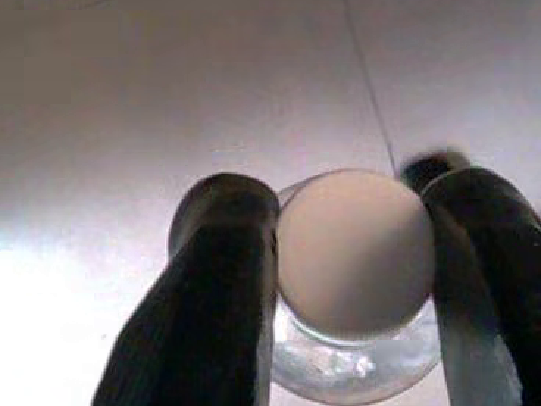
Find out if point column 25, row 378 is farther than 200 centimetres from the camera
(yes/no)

No

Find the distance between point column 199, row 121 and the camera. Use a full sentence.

Along the camera's viewing axis, point column 199, row 121 is 66.0 centimetres out.

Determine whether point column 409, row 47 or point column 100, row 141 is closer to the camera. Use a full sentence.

Of point column 409, row 47 and point column 100, row 141, the one in front from the camera's view is point column 409, row 47.

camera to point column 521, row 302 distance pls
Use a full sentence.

Seen from the camera, point column 521, row 302 lies at a depth of 6.3 centimetres.

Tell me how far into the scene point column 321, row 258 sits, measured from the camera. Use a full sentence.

In this image, the depth of point column 321, row 258 is roughly 9.1 centimetres.

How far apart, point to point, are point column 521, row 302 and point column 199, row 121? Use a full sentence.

The estimated distance from point column 199, row 121 to point column 521, row 302 is 61.5 centimetres.

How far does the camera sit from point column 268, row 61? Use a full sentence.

The distance from the camera to point column 268, row 61 is 62.9 centimetres.

